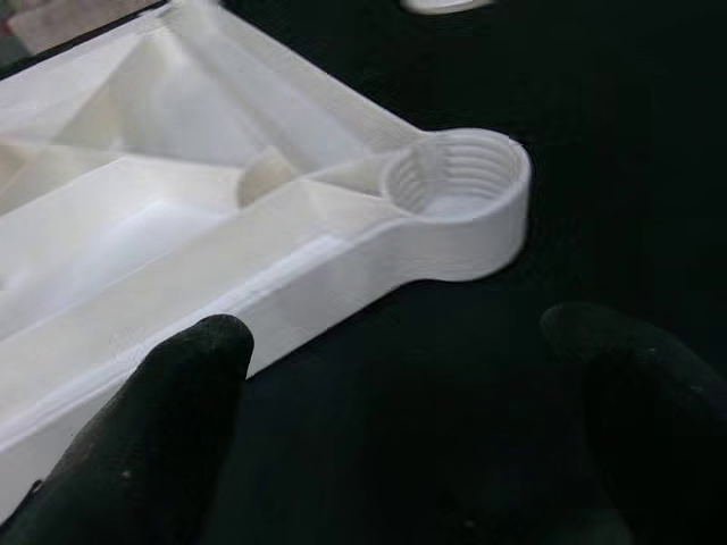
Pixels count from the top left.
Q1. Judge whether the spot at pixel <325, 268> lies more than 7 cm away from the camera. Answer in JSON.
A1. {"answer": true}

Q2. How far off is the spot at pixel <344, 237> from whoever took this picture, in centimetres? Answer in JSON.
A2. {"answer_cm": 16.4}

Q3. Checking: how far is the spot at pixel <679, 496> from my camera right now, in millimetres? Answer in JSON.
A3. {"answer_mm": 64}

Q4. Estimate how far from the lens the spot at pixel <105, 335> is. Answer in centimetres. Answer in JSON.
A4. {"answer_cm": 17.7}

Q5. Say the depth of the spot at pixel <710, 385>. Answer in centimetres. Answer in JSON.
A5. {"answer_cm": 6.4}

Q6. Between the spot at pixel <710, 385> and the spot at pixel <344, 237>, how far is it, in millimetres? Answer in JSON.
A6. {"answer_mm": 118}

